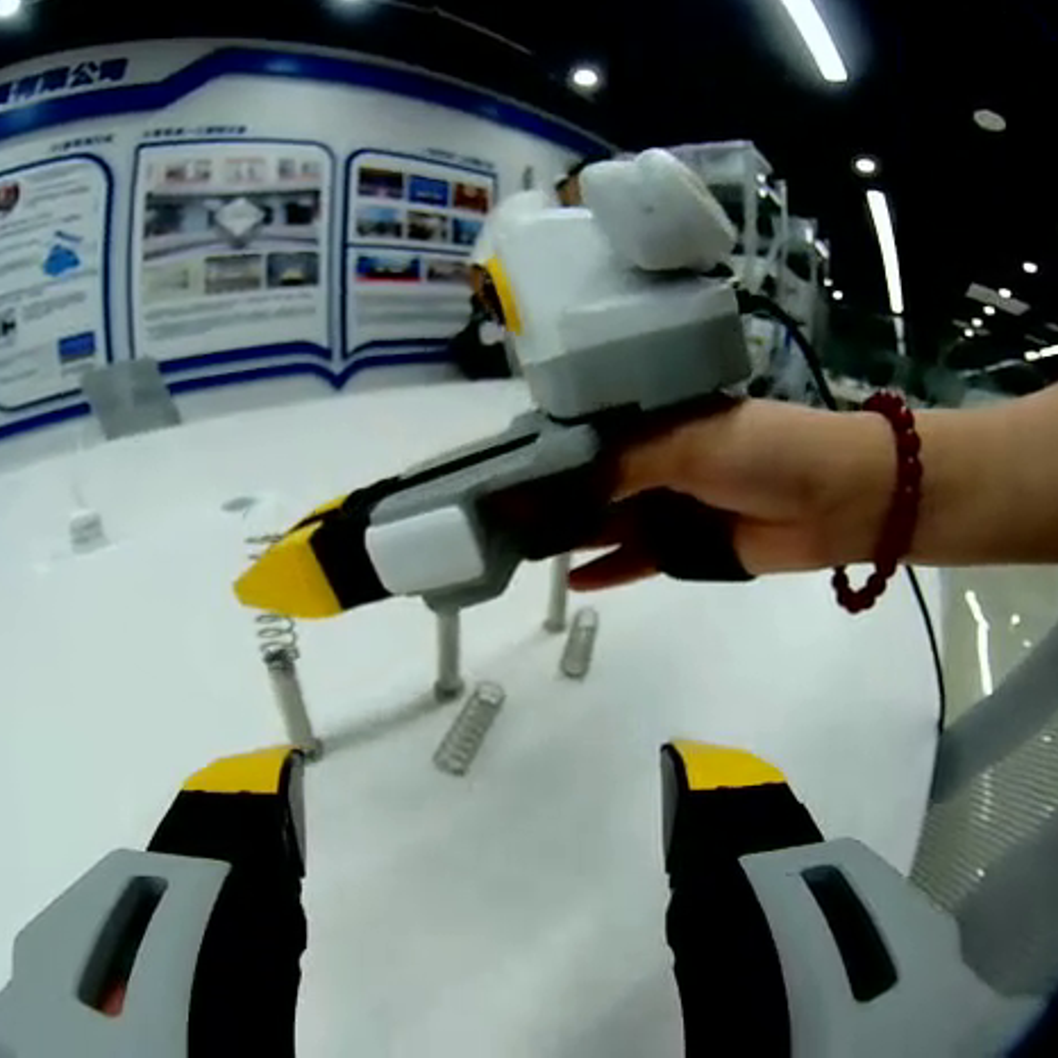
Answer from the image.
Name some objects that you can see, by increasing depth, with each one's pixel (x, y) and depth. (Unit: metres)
- metal rod: [280, 664]; 0.176 m
- metal spring: [471, 727]; 0.214 m
- metal rod: [448, 684]; 0.238 m
- metal rod: [557, 611]; 0.293 m

